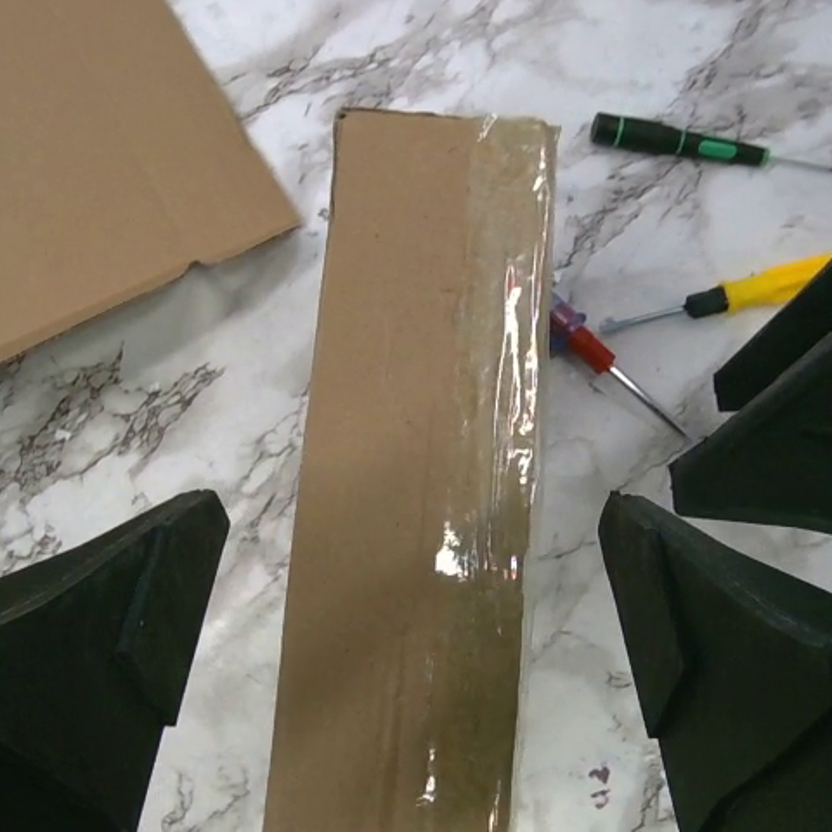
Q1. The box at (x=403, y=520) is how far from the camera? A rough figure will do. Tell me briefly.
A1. About 17 cm from the camera.

